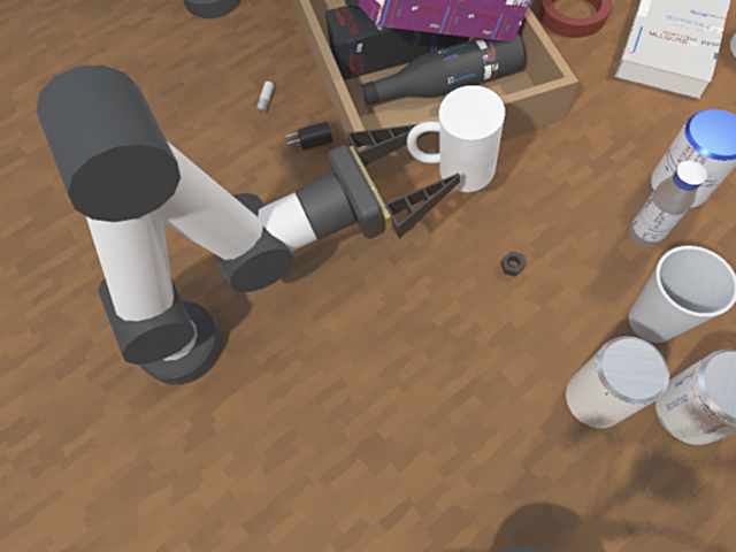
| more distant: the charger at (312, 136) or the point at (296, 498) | the charger at (312, 136) |
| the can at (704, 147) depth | 65.9 cm |
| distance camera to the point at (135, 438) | 66.0 cm |
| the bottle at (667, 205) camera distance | 65.0 cm |
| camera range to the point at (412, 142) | 64.7 cm |
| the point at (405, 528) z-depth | 60.5 cm |
